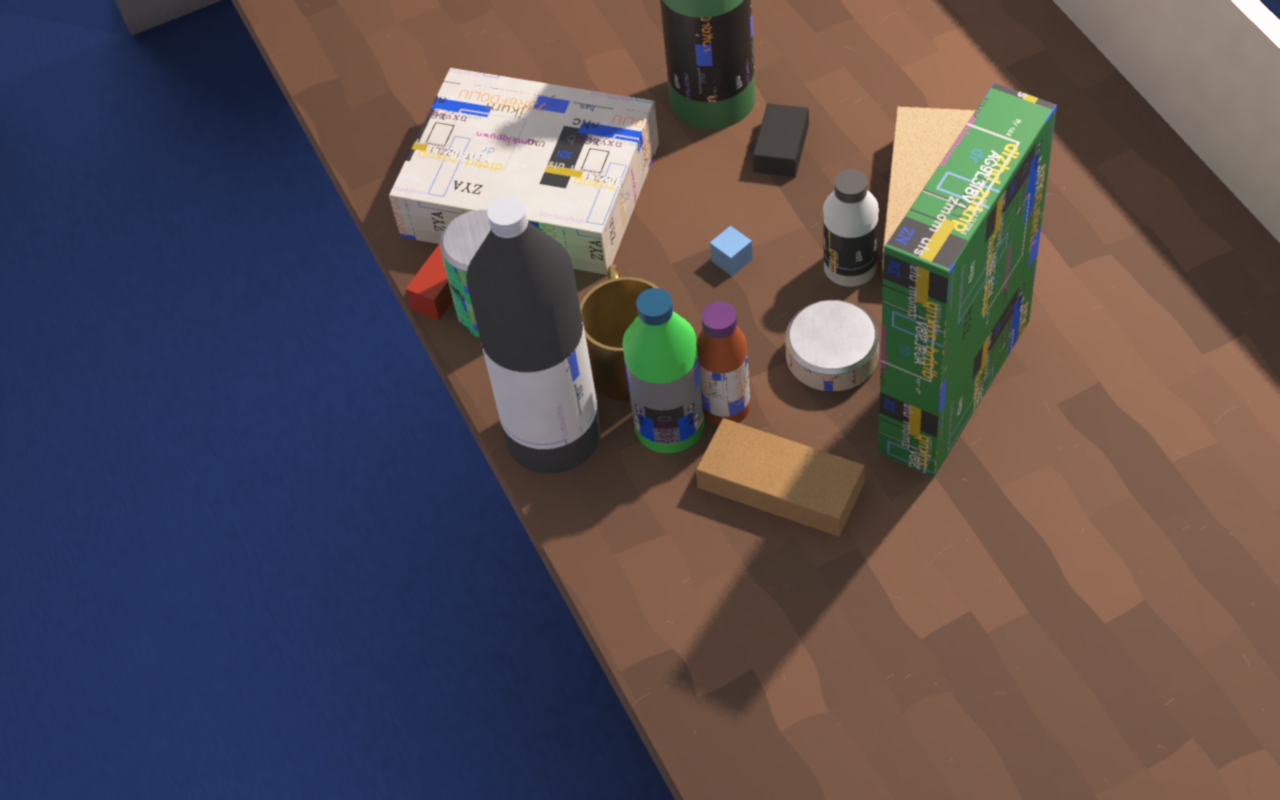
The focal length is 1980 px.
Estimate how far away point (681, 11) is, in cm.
187.9
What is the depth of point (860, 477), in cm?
171.9
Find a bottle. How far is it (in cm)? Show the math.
Location: (533, 342)
Edges: (482, 346), (582, 322)
Size in the image = sqrt((582 - 482)**2 + (346 - 322)**2) = 103 px
Actual size ~ 8.6 cm
Depth = focal length * actual size / size in the image = 1980 * 8.6 / 103 = 165.3 cm
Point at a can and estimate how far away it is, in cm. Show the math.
Location: (832, 345)
Edges: (832, 300), (832, 391)
Size in the image = 391 - 300 = 91 px
Actual size ~ 8.8 cm
Depth = focal length * actual size / size in the image = 1980 * 8.8 / 91 = 191.5 cm
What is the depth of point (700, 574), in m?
1.704
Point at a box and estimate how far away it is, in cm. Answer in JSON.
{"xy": [962, 277], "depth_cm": 155.0}
